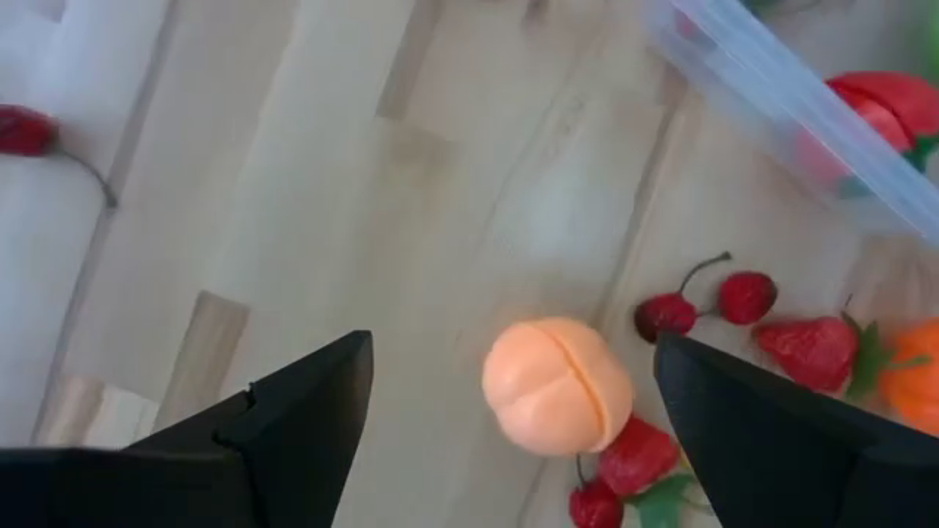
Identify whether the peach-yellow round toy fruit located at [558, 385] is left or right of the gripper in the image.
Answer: Right
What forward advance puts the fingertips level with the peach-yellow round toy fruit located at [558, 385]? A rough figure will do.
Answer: Around 4 cm
